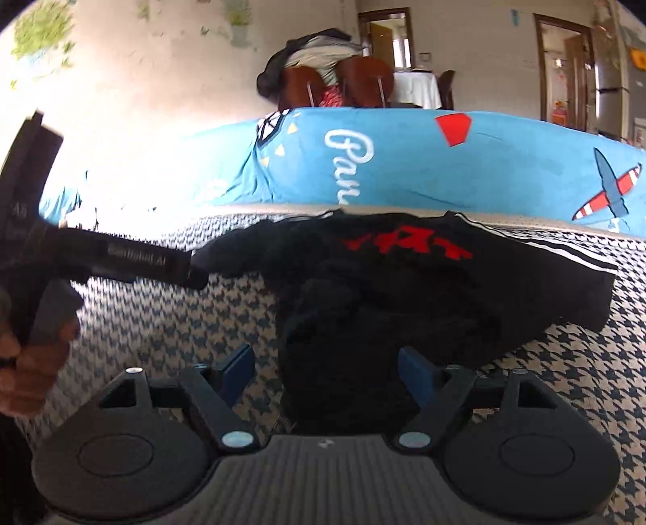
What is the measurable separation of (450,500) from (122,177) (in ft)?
2.950

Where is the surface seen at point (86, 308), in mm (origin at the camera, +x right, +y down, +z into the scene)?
(-363, 43, 350)

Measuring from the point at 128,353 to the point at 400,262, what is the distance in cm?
30.7

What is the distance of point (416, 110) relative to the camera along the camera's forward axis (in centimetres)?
41.8

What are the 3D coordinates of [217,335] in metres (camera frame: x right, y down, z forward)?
(-0.107, 0.054, 0.283)

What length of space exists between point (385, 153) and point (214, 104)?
1.445 metres

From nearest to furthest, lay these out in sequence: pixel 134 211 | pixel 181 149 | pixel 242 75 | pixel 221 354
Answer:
pixel 221 354 < pixel 181 149 < pixel 134 211 < pixel 242 75

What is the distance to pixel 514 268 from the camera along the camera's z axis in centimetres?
28.4

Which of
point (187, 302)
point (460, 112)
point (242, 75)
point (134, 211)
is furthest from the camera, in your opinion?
point (242, 75)

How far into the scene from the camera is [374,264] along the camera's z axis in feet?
1.019

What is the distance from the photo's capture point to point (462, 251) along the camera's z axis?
0.301 metres

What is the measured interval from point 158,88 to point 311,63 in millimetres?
860

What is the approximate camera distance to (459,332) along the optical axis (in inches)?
8.66

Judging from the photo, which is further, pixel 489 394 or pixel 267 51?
pixel 267 51

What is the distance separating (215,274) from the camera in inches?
14.85

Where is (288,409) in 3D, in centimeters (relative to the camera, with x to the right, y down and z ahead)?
(-2.6, 9.1, 19.8)

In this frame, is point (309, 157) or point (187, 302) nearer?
point (187, 302)

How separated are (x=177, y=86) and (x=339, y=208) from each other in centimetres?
136.5

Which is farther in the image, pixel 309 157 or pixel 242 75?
pixel 242 75

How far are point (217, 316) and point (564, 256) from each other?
41.7cm

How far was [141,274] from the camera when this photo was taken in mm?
141

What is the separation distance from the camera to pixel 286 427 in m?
0.189

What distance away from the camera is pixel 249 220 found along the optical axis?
19.65 inches
